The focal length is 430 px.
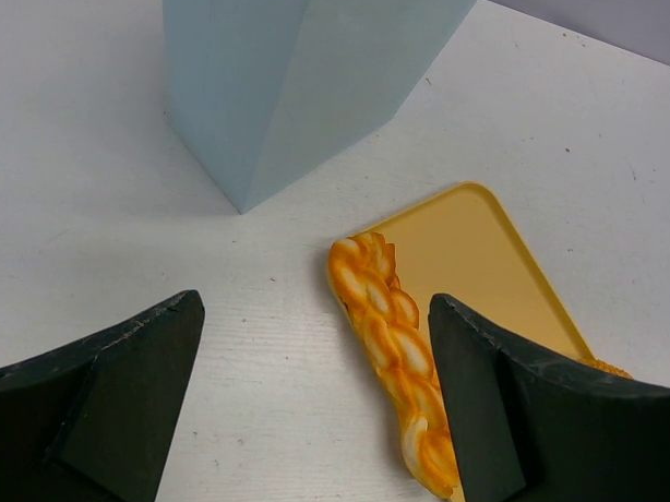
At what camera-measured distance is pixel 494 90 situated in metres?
0.543

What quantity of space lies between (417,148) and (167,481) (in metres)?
0.388

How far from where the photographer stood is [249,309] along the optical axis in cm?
36.0

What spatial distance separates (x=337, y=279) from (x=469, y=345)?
0.252 m

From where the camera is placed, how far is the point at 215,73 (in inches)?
10.55

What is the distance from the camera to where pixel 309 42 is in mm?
205

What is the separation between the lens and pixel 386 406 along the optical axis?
0.372 metres

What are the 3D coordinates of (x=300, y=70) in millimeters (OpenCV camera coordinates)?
(-18, -95, 225)

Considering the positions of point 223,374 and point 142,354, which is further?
point 223,374

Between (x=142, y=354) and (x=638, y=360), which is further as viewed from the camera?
(x=638, y=360)

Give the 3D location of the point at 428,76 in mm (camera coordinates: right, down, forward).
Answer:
(111, -208, 512)

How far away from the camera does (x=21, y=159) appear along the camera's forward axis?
1.107ft

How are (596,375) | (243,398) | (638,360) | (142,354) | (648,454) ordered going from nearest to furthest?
(648,454), (596,375), (142,354), (243,398), (638,360)

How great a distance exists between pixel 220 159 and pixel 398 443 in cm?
28.0

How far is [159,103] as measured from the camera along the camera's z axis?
0.391m

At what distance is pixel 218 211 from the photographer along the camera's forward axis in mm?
378

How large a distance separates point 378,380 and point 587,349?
23.9 cm

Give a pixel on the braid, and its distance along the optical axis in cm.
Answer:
(394,348), 35.0 cm
